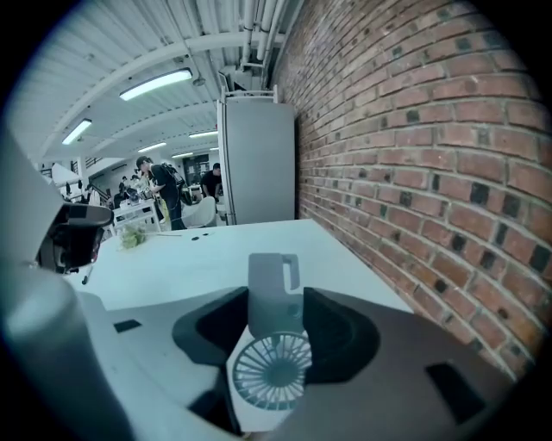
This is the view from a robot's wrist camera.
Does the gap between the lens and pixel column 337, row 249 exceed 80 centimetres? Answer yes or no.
no
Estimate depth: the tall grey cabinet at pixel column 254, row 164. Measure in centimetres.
Depth: 88.4 centimetres.
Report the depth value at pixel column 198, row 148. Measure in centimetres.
Looks like 388.6 centimetres.
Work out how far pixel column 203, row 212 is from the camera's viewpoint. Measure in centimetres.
Looks like 118.7 centimetres.
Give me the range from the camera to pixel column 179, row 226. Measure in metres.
It's 1.136 metres away.
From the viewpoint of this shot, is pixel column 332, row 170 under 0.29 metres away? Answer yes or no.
no
